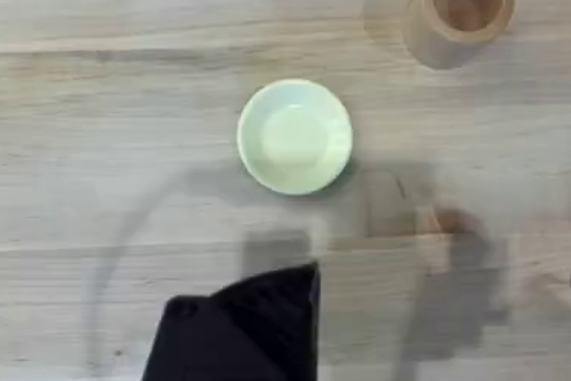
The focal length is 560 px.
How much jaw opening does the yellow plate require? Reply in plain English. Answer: Looks like 8.0 centimetres.
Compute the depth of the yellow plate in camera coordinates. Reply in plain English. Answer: The yellow plate sits about 39.2 centimetres away.
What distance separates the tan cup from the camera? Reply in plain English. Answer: Close to 38.8 centimetres.
